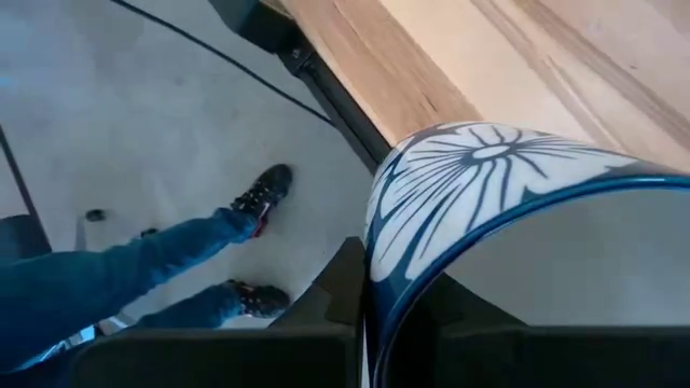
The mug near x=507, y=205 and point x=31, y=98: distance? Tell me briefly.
Best guess: 2.652m.
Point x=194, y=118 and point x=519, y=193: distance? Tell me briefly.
Best guess: 1.503m.
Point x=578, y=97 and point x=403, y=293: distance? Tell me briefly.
Best guess: 0.172m.
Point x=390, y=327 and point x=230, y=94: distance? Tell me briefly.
Best guess: 1.384m.
